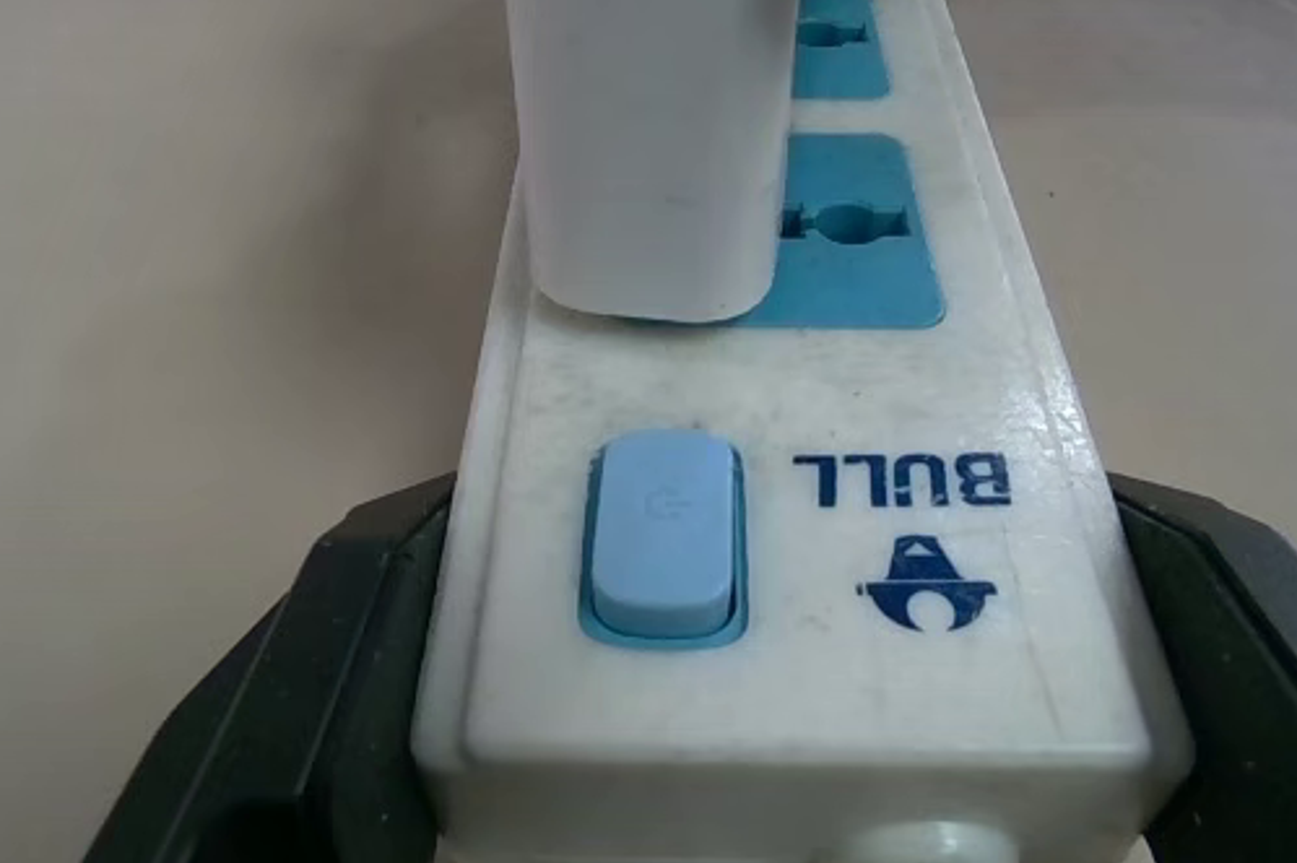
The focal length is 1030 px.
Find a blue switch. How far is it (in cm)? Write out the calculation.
Location: (661, 534)
Edge pixels: (583, 538), (744, 538)
Apparent size = 744 - 583 = 161 px
True size ≈ 1.3 cm
Depth = focal length * true size / apparent size = 1030 * 1.3 / 161 = 8.3 cm
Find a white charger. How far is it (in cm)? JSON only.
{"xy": [640, 66], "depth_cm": 8.2}
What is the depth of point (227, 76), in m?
0.19
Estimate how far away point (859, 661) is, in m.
0.08
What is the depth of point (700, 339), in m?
0.10
